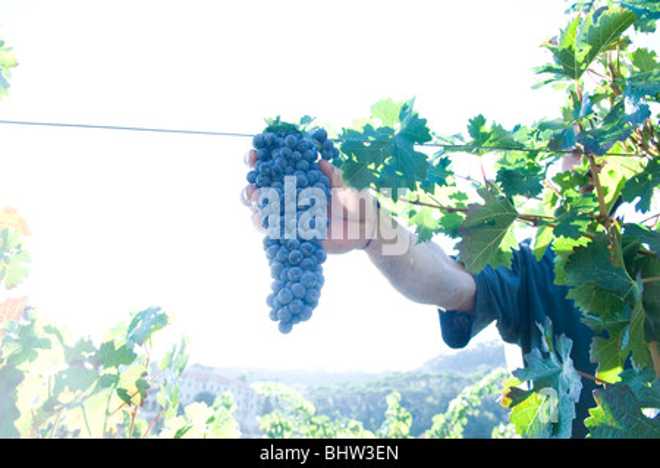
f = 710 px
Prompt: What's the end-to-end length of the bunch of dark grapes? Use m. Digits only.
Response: 0.220

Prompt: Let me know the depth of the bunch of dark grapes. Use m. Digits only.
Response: 0.773

